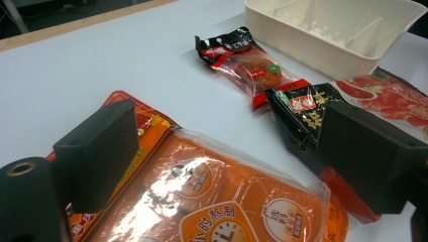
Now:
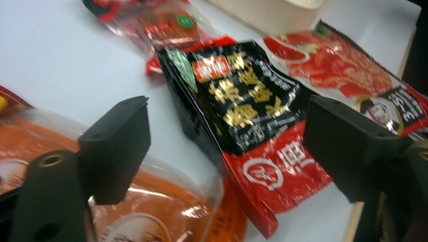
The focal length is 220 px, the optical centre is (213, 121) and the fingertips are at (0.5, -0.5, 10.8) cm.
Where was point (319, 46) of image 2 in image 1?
[383, 88]
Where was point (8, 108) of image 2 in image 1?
[171, 127]
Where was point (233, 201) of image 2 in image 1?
[335, 200]
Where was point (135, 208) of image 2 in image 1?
[279, 194]
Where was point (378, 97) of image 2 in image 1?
out of view
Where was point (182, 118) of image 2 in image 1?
[286, 139]
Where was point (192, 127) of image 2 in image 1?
[298, 145]
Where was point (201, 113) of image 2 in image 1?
[309, 134]
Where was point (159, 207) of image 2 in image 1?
[294, 195]
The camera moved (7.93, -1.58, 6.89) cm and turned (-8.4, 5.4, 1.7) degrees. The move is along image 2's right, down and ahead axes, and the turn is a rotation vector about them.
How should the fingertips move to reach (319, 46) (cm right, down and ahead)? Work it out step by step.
In image 1: (383, 88)
Lens distortion: small
Corrected for the turn = (383, 88) rotated by (8.4, -5.4, -1.7) degrees = (356, 53)
Shift in x = 356 - 319 = 37 px
Pixels from centre = 356 - 213 = 143 px
Depth = (focal length * move right - pixels from centre * move ahead) / shift = (220 * 7.93 - 143 * 6.89) / 37 = (1744.6 - 985.27) / 37 = 759.33 / 37 = 20.5 cm
Right of the camera = (x - centre x) * depth / focal length = (319 - 213) * 20.5 / 220 = 9.9 cm
Down from the camera = (y - centre y) * depth / focal length = (46 - 121) * 20.5 / 220 = -7.0 cm
Offset = (right, down, depth) - fingertips = (9.9, -7.0, 20.5) - (0.5, -0.5, 10.8) = (9.4, -6.5, 9.7) cm
Would the fingertips close on that exact spot? no
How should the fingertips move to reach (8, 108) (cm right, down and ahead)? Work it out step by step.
In image 1: (171, 127)
Lens distortion: small
Corrected for the turn = (171, 127) rotated by (8.4, -5.4, -1.7) degrees = (148, 96)
Shift in x = 148 - 8 = 140 px
Pixels from centre = 148 - 213 = -65 px
Depth = (focal length * move right - pixels from centre * move ahead) / shift = (220 * 7.93 - (-65) * 6.89) / 140 = (1744.6 - (-447.85)) / 140 = 2192.45 / 140 = 15.7 cm
Right of the camera: about -14.8 cm
Down from the camera: about -0.9 cm
Offset = (right, down, depth) - fingertips = (-14.8, -0.9, 15.7) - (0.5, -0.5, 10.8) = (-15.3, -0.4, 4.9) cm
Would the fingertips close on that exact spot? no
